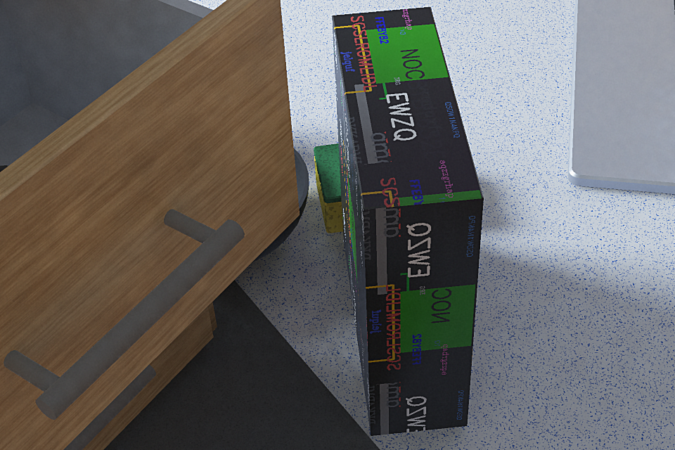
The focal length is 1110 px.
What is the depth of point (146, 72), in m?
0.46
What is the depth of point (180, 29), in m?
0.55
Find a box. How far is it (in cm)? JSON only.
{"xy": [407, 219], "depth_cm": 57.7}
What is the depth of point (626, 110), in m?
0.92
